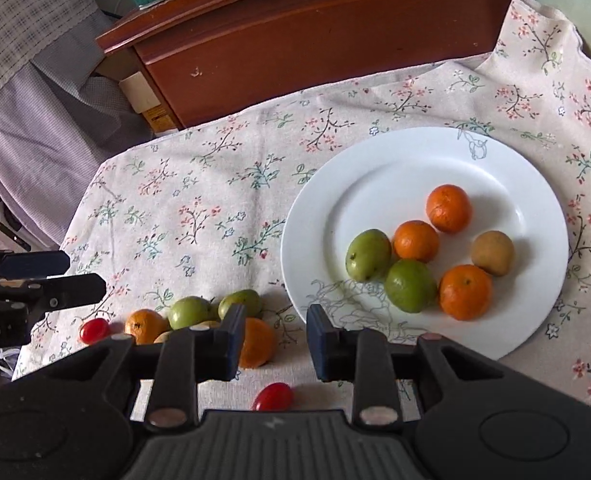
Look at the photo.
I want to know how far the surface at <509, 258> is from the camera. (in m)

0.187 m

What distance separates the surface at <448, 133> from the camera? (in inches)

10.7 in

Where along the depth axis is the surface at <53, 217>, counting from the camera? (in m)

0.602 m

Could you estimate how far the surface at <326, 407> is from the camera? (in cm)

19.5 cm

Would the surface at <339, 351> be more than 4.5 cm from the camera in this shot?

yes

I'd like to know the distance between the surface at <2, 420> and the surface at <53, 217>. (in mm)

711 mm

